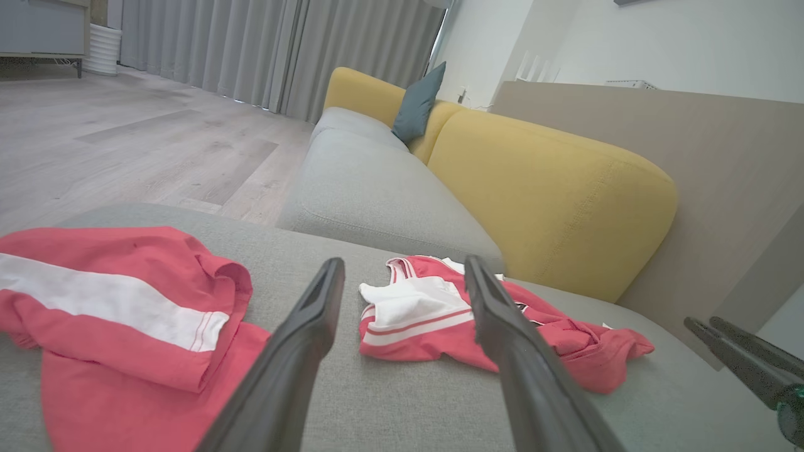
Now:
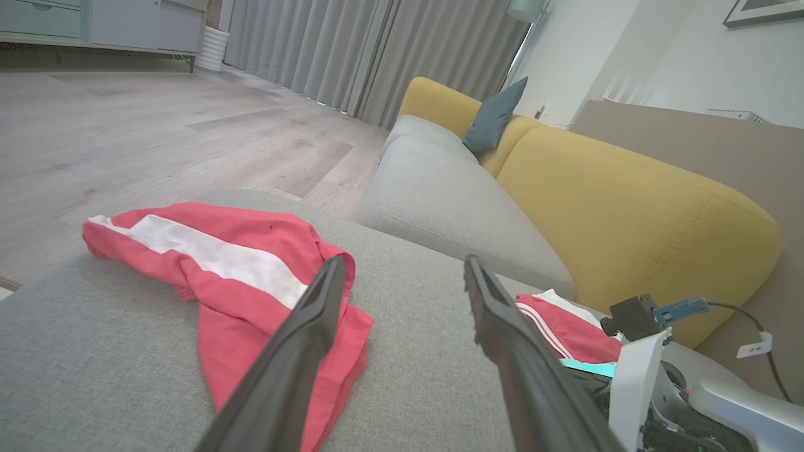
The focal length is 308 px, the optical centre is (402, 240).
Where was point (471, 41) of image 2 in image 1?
[390, 29]
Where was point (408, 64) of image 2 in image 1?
[328, 55]
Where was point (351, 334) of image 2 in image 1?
[242, 356]
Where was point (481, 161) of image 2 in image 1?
[411, 148]
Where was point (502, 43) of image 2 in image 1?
[421, 29]
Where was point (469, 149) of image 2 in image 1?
[398, 137]
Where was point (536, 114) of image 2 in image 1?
[459, 98]
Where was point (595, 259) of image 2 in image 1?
[520, 232]
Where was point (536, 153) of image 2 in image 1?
[460, 136]
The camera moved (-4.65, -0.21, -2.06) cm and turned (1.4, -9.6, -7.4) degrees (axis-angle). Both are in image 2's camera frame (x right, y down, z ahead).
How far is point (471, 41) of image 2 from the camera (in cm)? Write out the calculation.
Match in image 1: (390, 29)
Lens distortion: small
Without the rotation = (390, 29) rotated by (-1.4, 9.6, 7.4) degrees = (468, 40)
Shift in x = 468 - 471 = -3 px, too small to triangulate
Depth by eye ≈ 328.7 cm
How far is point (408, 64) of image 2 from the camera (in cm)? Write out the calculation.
Match in image 1: (328, 55)
Lens distortion: small
Without the rotation = (328, 55) rotated by (-1.4, 9.6, 7.4) degrees = (404, 64)
Shift in x = 404 - 408 = -4 px, too small to triangulate
Depth by eye ≈ 340.6 cm
